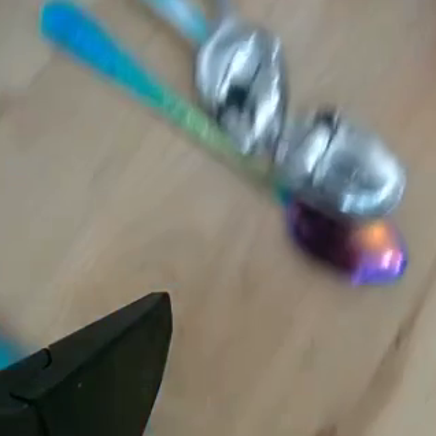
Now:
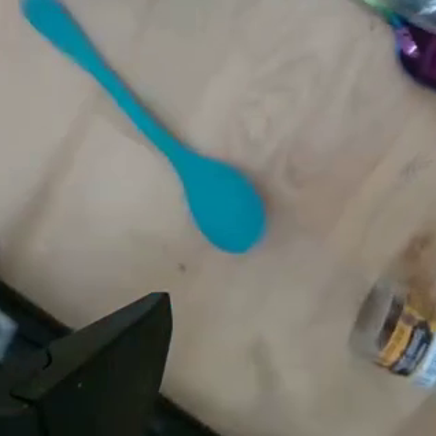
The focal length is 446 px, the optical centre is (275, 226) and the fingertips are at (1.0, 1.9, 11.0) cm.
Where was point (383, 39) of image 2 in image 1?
[270, 213]
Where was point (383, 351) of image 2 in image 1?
out of view
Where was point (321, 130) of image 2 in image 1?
[208, 313]
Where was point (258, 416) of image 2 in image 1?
out of view
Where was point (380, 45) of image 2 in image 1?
[268, 219]
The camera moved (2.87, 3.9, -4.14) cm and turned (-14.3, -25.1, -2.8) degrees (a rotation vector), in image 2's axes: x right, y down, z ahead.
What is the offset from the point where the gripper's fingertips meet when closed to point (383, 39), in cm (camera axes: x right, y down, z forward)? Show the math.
In image 1: (270, 213)
Lens distortion: small
Without the rotation = (270, 213) rotated by (14.3, 25.1, 2.8) degrees = (487, 94)
Shift in x = 487 - 383 = 104 px
Pixels from centre = 487 - 275 = 212 px
Depth = (focal length * move right - pixels from centre * move ahead) / shift = (446 * 2.87 - 212 * (-4.14)) / 104 = (1280.02 - (-877.68)) / 104 = 2157.7 / 104 = 20.7 cm
Right of the camera = (x - centre x) * depth / focal length = (383 - 275) * 20.7 / 446 = 5.0 cm
Down from the camera = (y - centre y) * depth / focal length = (39 - 226) * 20.7 / 446 = -8.7 cm
Offset = (right, down, depth) - fingertips = (5.0, -8.7, 20.7) - (1.0, 1.9, 11.0) = (4.0, -10.6, 9.7) cm
Is that point where the fingertips would close? no
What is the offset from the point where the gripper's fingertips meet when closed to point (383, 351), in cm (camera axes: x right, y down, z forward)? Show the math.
In image 1: out of view, so can't triangulate
Depth by eye ~ 21.0 cm
Right of the camera = (x - centre x) * depth / focal length = (383 - 275) * 21.0 / 446 = 5.1 cm
Down from the camera = (y - centre y) * depth / focal length = (351 - 226) * 21.0 / 446 = 5.9 cm
Offset = (right, down, depth) - fingertips = (5.1, 5.9, 21.0) - (1.0, 1.9, 11.0) = (4.1, 4.0, 10.0) cm
Is that point where the fingertips would close? no
